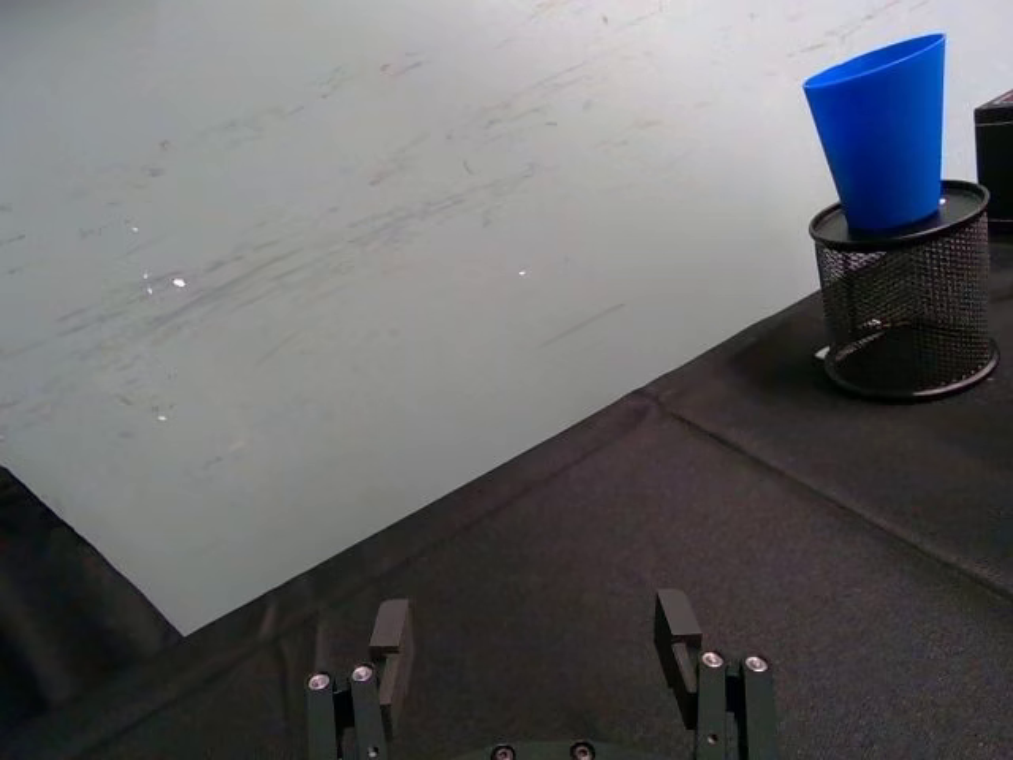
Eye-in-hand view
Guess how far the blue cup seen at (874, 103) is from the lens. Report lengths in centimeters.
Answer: roughly 29.7cm
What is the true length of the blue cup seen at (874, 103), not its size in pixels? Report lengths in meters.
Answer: roughly 0.093m
